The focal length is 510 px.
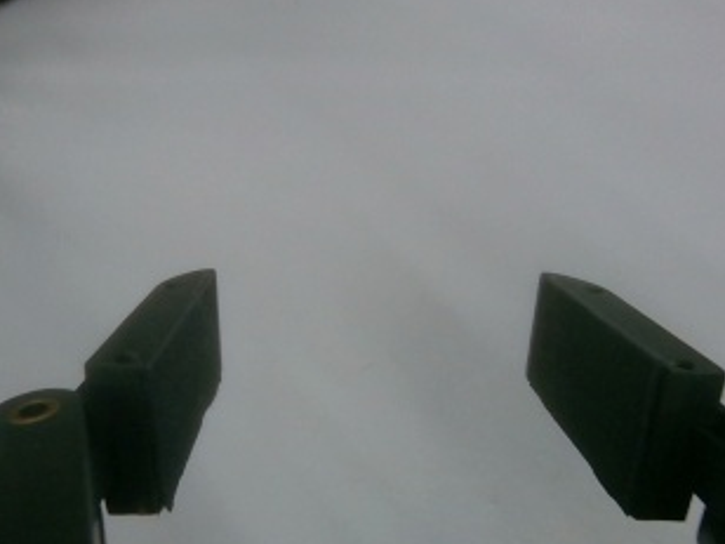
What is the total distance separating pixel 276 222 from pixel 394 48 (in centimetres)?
13.5

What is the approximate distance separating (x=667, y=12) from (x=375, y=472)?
0.313 m

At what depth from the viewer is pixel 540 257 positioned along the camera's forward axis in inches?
9.82

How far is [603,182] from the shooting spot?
0.877 feet

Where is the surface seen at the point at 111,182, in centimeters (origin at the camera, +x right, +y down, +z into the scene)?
(-13.7, -4.9, 27.0)

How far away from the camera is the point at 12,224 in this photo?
0.850 feet

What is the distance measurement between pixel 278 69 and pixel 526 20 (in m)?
0.153

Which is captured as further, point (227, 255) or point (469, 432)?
point (227, 255)

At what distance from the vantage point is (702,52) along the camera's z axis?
0.990ft

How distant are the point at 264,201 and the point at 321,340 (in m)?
0.081

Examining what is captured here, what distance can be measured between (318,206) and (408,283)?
0.201ft

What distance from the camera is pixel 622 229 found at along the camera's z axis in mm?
256

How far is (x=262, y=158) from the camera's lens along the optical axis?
0.901ft

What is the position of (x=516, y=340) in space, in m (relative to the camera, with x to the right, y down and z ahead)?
(0.068, 0.030, 0.233)

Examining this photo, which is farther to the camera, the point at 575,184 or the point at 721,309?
the point at 575,184

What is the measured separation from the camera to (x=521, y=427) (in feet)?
0.716

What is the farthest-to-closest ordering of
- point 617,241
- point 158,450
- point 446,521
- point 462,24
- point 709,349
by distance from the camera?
point 462,24, point 617,241, point 709,349, point 446,521, point 158,450

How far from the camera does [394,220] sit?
258 mm

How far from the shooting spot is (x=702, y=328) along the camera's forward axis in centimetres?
23.6

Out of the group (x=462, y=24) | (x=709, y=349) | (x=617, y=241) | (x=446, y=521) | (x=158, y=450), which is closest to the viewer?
(x=158, y=450)

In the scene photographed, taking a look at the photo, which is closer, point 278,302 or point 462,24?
point 278,302

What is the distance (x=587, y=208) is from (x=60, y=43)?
12.96 inches

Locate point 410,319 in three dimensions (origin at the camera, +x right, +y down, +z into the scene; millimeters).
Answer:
(22, 22, 237)
